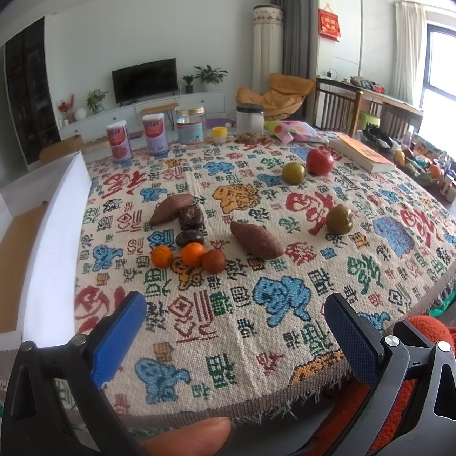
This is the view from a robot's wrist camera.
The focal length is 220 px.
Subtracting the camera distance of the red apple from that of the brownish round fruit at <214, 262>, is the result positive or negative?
negative

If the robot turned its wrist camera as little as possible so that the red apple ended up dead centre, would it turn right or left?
right

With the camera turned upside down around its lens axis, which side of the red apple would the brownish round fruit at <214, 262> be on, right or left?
right

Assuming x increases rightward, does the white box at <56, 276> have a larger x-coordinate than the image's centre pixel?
no

